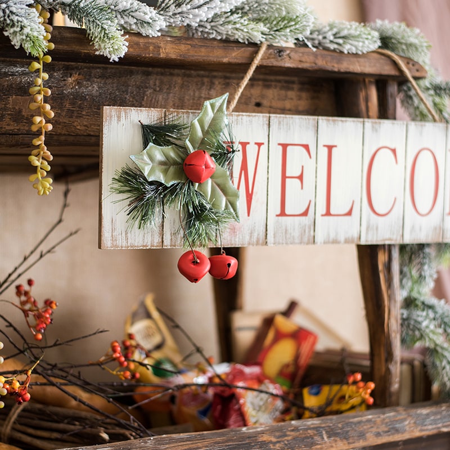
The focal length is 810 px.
(1) Could you figure out which of the yellow package seen at (153, 343) and the white painted wood plank seen at (113, 161) is farther away?
Solution: yellow package
(2) I need the actual distance from the white painted wood plank seen at (113, 161) to the yellow package seen at (153, 343), not the on-screen one. I need it in m. Number only.
Solution: 0.473
(3) longest dimension the white painted wood plank seen at (113, 161)
I need it in m. Number only.
Solution: 0.146
